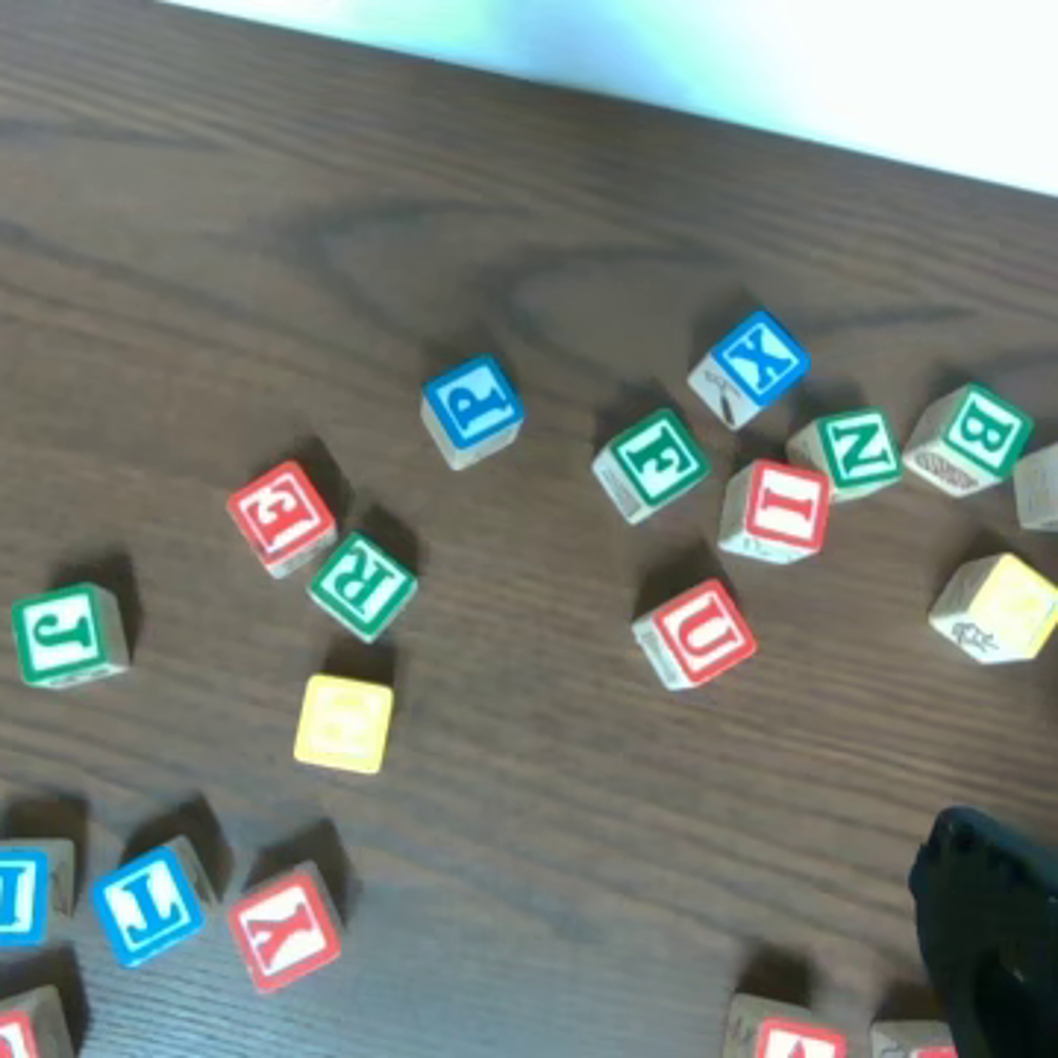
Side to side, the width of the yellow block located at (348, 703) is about 3.1 centimeters.
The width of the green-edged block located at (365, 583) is 3.2 centimeters.
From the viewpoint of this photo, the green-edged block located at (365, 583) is 34.4 centimeters away.
